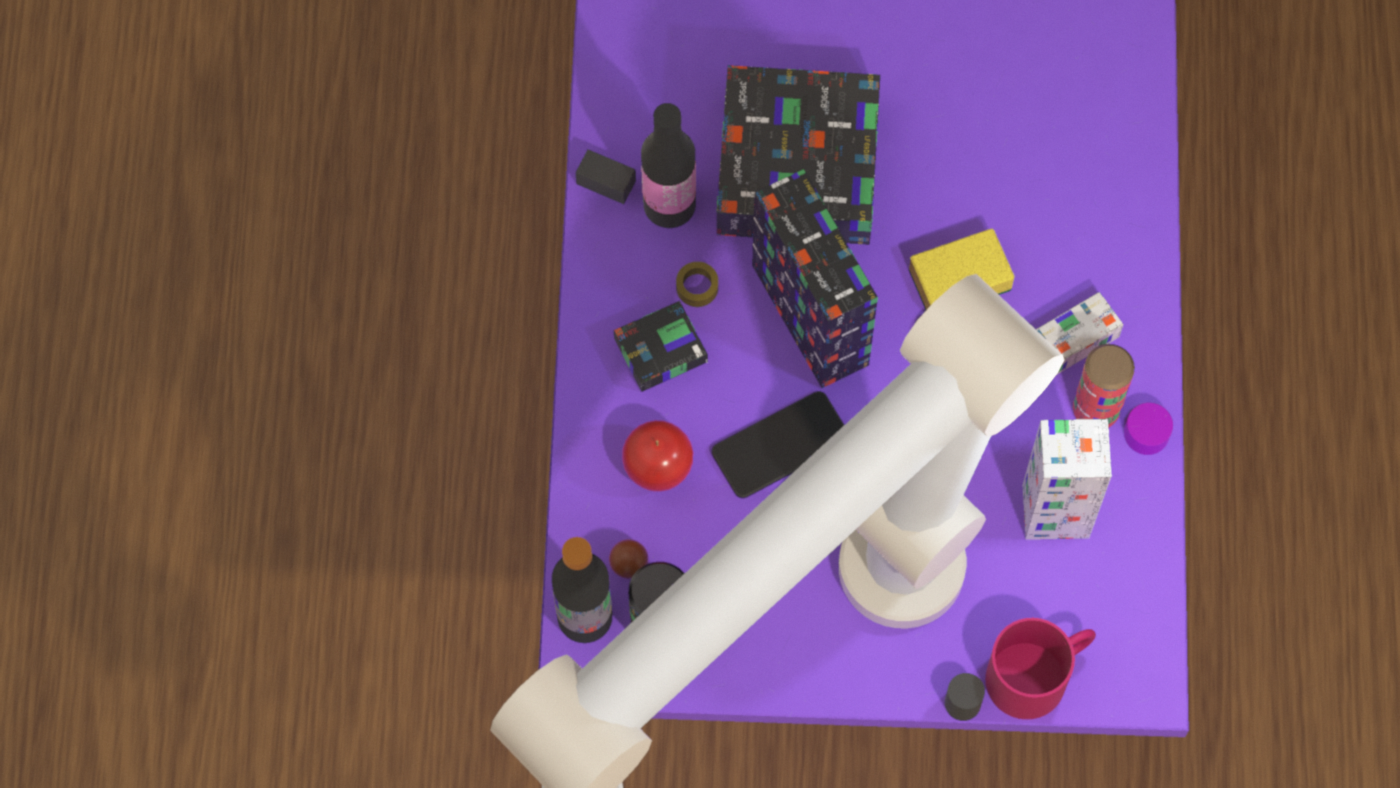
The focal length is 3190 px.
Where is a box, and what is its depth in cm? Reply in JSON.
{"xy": [605, 176], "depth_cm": 359.7}
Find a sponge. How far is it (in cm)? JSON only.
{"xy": [959, 264], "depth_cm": 355.2}
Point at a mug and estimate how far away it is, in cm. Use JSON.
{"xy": [1032, 666], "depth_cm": 342.3}
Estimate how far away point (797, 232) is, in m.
3.39
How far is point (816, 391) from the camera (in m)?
3.53
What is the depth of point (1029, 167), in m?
3.64
